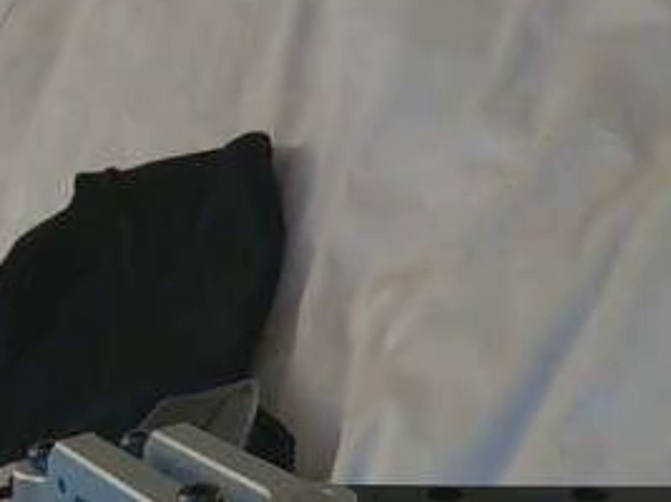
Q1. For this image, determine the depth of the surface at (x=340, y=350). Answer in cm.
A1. Maybe 46.0 centimeters.

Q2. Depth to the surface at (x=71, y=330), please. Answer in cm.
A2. 59.1 centimeters from the camera.

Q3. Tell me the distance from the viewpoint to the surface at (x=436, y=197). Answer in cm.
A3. Around 48.2 centimeters.

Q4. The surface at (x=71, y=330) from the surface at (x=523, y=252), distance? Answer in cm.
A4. approx 29.1 centimeters

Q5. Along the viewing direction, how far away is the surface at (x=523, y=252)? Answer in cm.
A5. I'd say 42.1 centimeters.

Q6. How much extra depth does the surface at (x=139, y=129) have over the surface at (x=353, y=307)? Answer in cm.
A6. Just about 23.6 centimeters.

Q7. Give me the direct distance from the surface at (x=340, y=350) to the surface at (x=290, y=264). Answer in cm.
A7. I get 7.8 centimeters.

